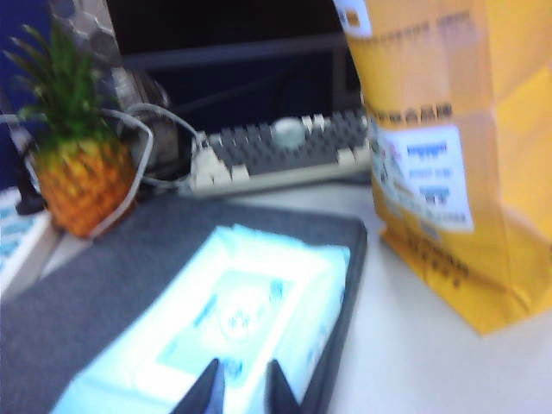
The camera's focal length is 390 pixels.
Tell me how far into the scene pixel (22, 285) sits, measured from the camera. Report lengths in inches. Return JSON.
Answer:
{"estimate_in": 15.0}
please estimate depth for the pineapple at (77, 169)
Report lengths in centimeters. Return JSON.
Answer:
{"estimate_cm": 41.8}
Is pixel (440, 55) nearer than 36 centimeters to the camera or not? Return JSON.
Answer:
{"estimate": true}
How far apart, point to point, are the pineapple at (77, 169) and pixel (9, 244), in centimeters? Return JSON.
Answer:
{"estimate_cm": 10.6}
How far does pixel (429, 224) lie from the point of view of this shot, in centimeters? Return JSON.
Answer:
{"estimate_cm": 29.2}
